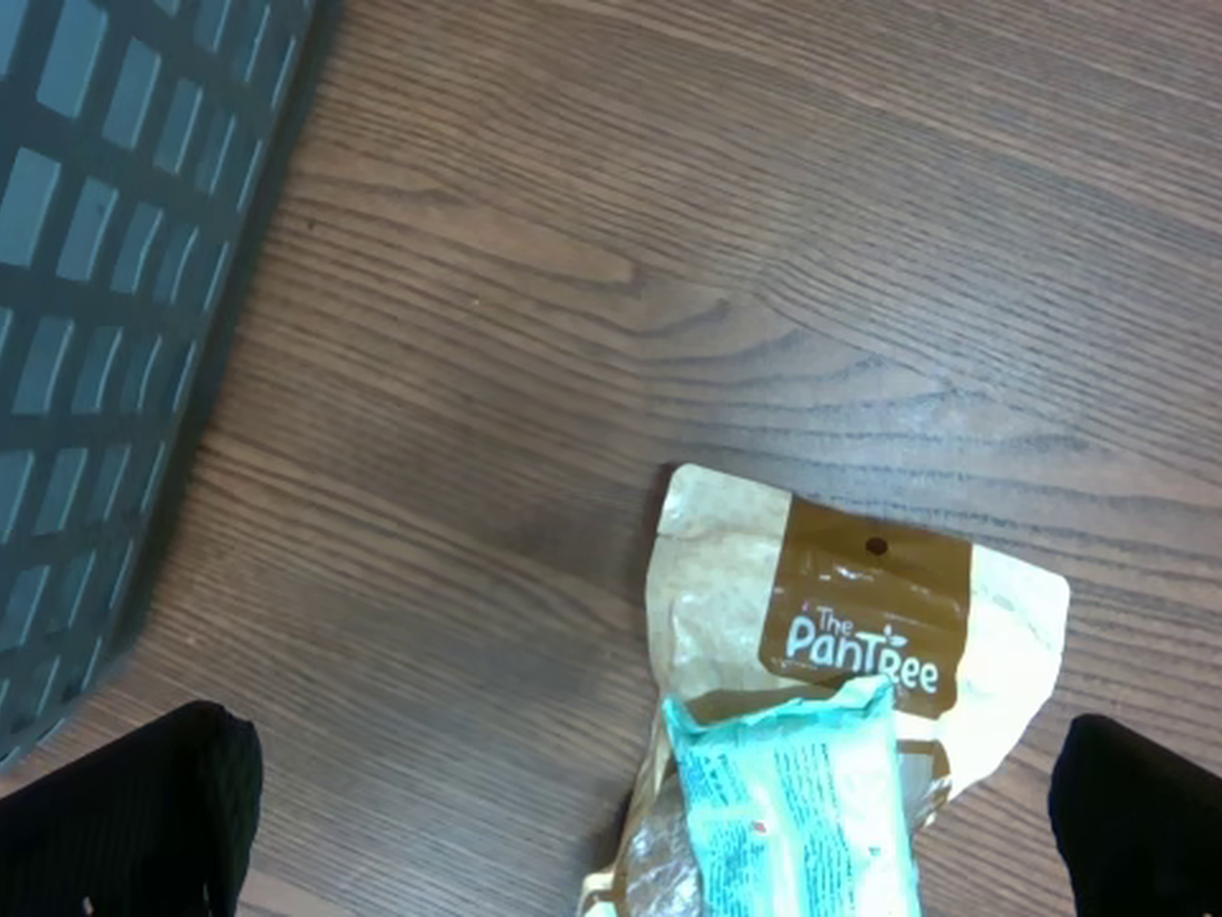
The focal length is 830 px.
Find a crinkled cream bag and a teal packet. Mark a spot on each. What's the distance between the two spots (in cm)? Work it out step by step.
Crinkled cream bag: at (808, 597), depth ≈ 28.3 cm
Teal packet: at (790, 785), depth ≈ 26.6 cm
Offset across the image ≈ 5.9 cm
Depth offset = 28.3 - 26.6 = 1.7 cm
Total distance = sqrt(offset across the image^2 + depth offset^2) = sqrt(5.9^2 + 1.7^2) = 6.1 cm
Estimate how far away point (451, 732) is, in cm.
32.7
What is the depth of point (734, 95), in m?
0.317
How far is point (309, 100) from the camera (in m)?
0.320
